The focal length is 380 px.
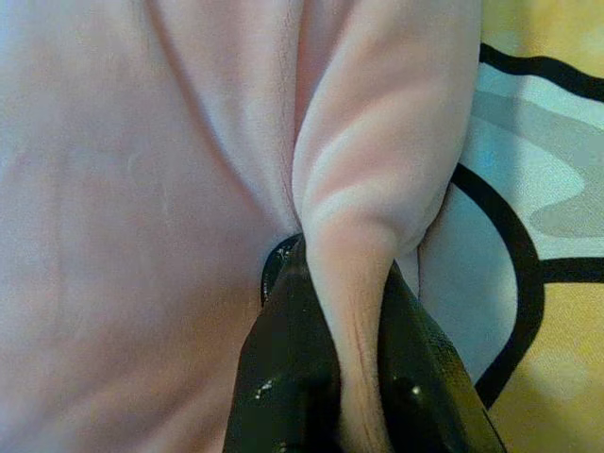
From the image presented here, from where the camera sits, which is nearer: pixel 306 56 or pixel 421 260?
pixel 306 56

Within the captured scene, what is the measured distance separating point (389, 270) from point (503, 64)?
0.266ft

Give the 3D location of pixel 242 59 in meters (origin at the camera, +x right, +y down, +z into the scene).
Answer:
(-0.013, -0.037, 0.086)

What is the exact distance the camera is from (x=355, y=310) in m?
0.06

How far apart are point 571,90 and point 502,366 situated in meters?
0.08

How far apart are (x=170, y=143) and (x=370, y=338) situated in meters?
0.06

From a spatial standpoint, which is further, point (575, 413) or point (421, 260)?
point (421, 260)

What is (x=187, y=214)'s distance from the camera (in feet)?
0.30

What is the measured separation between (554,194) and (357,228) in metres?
0.07

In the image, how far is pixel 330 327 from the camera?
62 millimetres

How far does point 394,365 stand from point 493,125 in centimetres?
8.0

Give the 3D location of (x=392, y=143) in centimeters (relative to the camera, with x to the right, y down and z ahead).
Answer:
(1.9, -1.7, 8.1)

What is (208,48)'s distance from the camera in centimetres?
8.6

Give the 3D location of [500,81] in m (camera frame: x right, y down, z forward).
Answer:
(0.058, -0.041, 0.110)

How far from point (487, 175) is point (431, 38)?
4.0 cm

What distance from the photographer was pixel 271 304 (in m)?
0.07

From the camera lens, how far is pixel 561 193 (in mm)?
100

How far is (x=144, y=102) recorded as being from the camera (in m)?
0.09

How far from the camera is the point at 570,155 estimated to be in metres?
0.10

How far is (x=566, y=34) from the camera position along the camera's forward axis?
0.345 ft

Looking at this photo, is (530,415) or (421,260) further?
(421,260)
